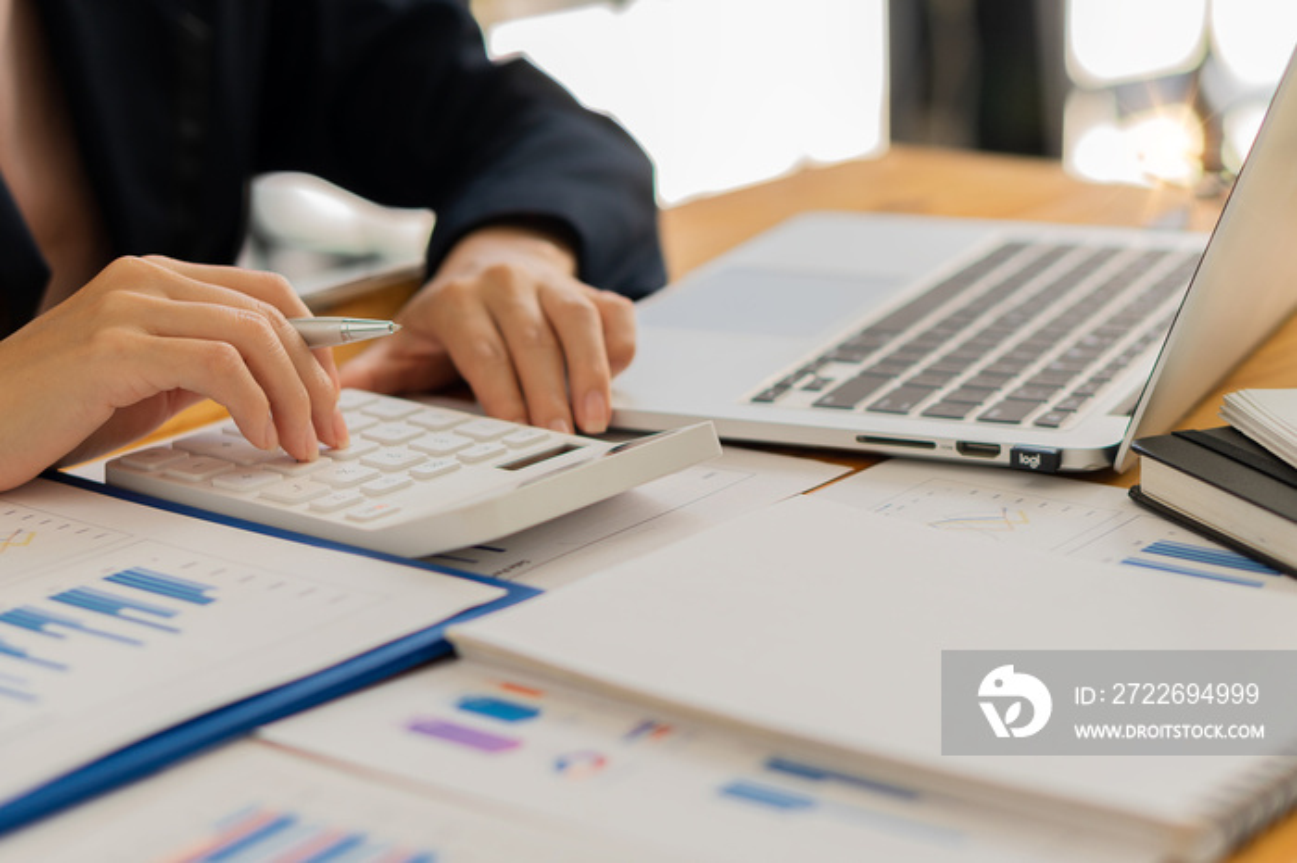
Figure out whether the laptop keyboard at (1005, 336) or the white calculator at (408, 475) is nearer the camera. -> the white calculator
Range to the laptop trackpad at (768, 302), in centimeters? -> 87.0 cm
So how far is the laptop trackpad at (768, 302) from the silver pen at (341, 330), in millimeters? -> 248 mm
